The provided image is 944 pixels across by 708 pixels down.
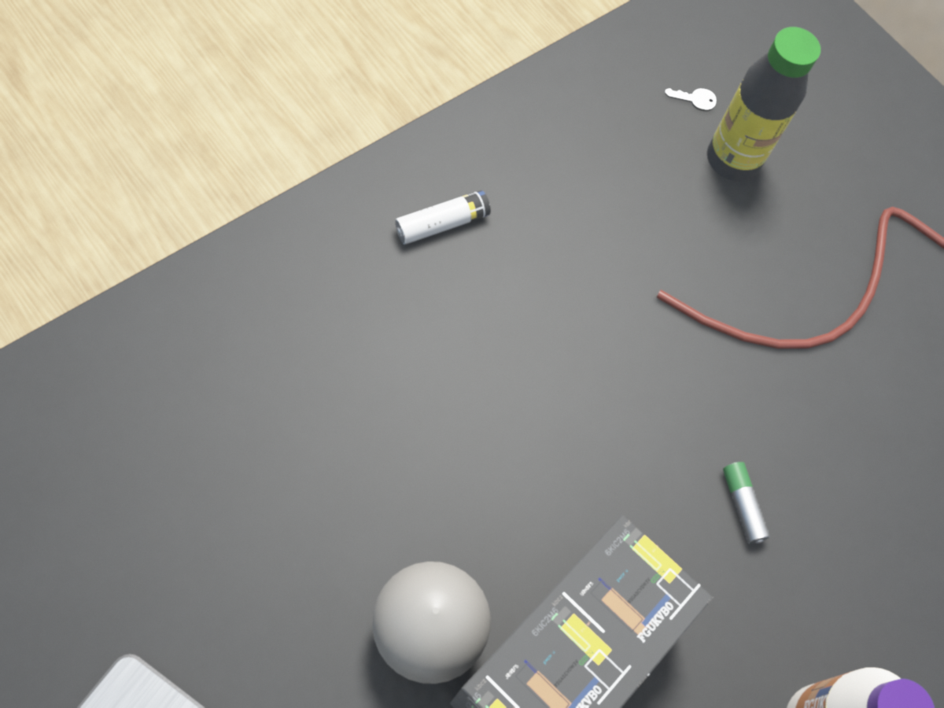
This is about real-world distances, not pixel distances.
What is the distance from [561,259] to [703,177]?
132 millimetres

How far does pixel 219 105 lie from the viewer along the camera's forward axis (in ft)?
5.094

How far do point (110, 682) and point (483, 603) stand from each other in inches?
8.32

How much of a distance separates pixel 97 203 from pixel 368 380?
92.4 cm

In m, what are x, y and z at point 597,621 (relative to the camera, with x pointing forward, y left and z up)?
(0.569, -0.067, -0.143)

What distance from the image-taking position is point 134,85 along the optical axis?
1.552 meters

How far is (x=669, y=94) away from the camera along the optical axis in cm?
80.9

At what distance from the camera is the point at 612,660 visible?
561 millimetres

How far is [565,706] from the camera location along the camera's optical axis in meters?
0.549

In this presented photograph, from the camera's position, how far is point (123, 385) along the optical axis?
2.210 ft

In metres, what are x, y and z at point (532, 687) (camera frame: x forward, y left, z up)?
(0.551, -0.032, -0.173)

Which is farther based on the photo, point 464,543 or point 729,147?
point 729,147

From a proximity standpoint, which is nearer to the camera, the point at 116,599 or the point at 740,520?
the point at 116,599

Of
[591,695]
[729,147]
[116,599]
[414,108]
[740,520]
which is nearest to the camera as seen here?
[591,695]

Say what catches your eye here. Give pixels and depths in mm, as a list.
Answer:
- box (593,630): 566 mm

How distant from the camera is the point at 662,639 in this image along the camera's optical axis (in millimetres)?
568

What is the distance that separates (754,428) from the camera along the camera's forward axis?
70.6 cm

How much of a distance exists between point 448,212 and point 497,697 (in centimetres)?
32.9
